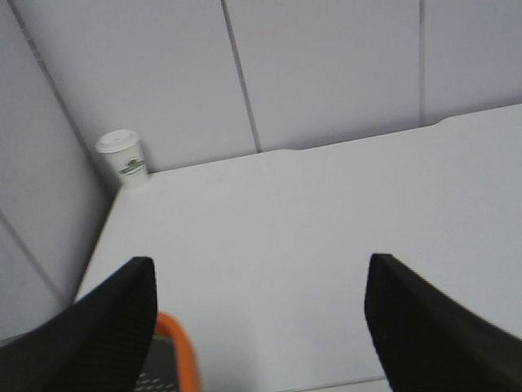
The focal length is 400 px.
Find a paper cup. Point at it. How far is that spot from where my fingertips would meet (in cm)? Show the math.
Where the fingertips would meet: at (259, 284), depth: about 12.1 cm
Paper cup: at (125, 159), depth: about 91.2 cm
Ahead = object depth - fingertip depth = 91.2 - 12.1 = 79.1 cm
Right of the fingertips: about -30.3 cm
Down from the fingertips: about -7.4 cm
Distance = sqrt(ahead^2 + right^2 + down^2) = sqrt(79.1^2 + (-30.3)^2 + (-7.4)^2) = 85.0 cm
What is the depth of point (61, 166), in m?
0.81
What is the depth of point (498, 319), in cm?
49.9
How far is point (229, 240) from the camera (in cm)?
72.5
